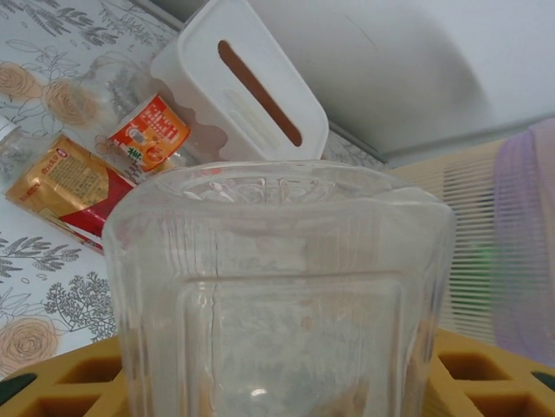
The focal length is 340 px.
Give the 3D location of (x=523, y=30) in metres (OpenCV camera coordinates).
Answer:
(0.299, -0.212, 0.405)

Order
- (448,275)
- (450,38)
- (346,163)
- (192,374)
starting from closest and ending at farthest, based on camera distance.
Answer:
(192,374) < (448,275) < (450,38) < (346,163)

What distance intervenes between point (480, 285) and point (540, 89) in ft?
1.25

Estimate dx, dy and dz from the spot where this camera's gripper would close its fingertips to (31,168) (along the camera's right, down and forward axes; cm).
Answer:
(-15.8, -6.1, 12.4)

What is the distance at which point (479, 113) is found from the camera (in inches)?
23.69

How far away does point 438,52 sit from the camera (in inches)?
18.04

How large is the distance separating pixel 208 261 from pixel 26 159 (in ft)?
0.87

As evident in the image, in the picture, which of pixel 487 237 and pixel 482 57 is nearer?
pixel 487 237

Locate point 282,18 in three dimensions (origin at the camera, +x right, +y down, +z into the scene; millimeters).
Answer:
(10, -233, 416)

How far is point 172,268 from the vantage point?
0.206 ft

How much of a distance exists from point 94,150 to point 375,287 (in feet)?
0.98

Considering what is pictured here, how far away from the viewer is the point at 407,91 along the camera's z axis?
559mm

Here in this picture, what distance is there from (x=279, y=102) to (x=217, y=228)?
318mm

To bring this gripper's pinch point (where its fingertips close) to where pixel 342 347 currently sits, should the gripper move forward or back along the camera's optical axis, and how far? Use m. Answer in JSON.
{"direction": "back", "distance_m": 0.028}

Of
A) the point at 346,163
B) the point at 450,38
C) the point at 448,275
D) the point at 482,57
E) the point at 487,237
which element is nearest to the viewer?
the point at 487,237

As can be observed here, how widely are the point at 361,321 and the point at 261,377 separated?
22 millimetres

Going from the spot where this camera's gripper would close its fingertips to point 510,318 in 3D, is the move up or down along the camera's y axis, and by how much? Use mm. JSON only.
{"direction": "down", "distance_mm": 63}

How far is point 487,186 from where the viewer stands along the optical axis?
1.089 feet

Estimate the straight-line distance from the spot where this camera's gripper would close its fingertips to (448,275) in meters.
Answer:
0.30

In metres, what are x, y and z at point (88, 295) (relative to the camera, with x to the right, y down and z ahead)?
(-0.154, 0.072, 0.280)

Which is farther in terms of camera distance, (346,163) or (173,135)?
(346,163)

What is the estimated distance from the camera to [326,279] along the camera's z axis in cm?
6.5

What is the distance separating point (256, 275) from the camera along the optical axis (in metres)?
0.06

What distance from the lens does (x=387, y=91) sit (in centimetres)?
56.2

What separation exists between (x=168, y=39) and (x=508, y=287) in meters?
0.41

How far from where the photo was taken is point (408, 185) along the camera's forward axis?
39.2 centimetres
